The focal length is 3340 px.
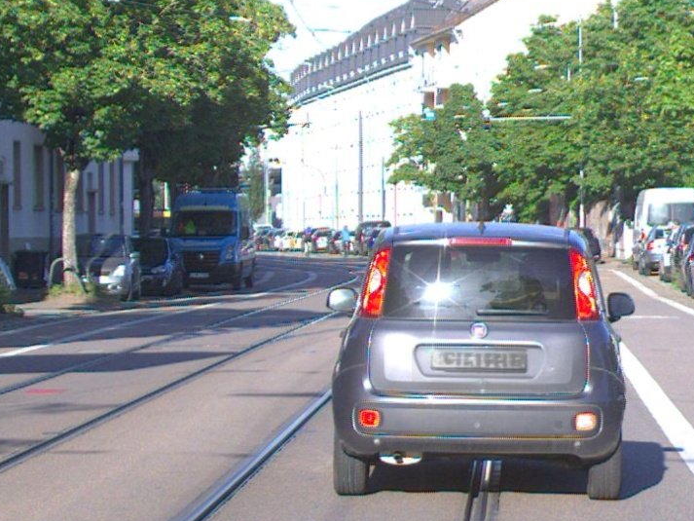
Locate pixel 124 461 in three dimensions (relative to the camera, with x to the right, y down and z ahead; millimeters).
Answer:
(-1393, 1245, 20959)

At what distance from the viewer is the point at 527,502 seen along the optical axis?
17.9m

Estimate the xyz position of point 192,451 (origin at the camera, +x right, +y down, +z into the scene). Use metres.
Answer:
(-1.01, 1.24, 21.89)

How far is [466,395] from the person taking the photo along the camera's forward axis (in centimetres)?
1748

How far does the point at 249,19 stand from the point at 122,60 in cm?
285

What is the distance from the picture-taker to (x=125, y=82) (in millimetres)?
70785

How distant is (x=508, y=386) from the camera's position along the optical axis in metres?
17.5

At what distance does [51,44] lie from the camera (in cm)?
5656

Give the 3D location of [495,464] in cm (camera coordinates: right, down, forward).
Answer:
(82, 111, 1832)

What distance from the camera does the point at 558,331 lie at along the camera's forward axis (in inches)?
689

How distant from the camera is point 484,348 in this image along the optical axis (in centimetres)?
1745

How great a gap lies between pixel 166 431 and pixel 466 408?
6.86 meters

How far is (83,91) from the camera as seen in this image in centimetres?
6972

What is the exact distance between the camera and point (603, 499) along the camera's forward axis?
18283 mm
